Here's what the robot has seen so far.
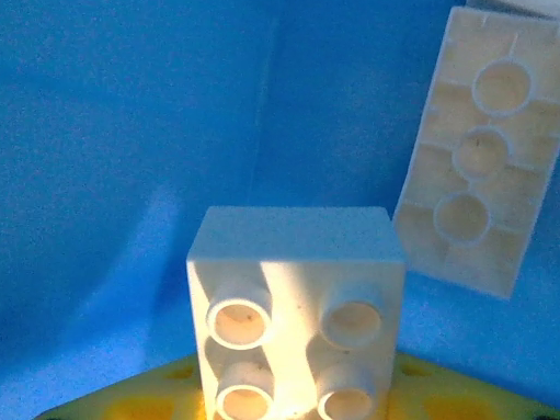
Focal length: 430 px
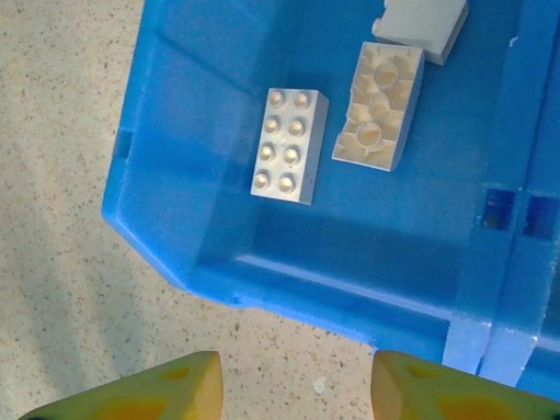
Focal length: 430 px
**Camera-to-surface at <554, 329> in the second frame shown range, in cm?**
19.6 centimeters

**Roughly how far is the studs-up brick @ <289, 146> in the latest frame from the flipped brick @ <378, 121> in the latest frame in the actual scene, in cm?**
5.3 centimeters

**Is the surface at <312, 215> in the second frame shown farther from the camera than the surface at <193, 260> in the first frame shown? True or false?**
true

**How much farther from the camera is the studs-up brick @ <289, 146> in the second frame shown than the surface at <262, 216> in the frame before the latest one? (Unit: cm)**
17.3 centimeters

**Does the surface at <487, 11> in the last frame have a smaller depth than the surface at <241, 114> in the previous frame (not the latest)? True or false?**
false

